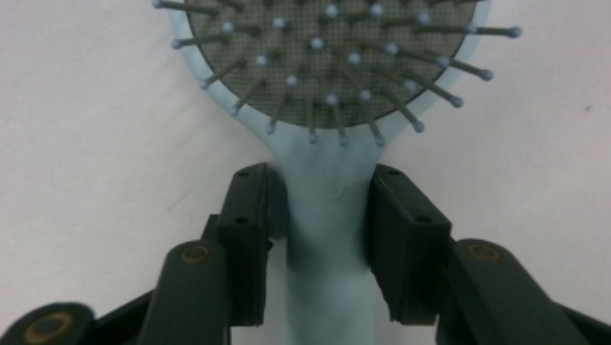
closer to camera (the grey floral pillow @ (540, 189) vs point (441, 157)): Not in view.
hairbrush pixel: (325, 67)
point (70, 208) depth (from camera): 10.7 centimetres.
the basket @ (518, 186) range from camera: Can't see any basket.
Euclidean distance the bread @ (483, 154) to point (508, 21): Not visible.
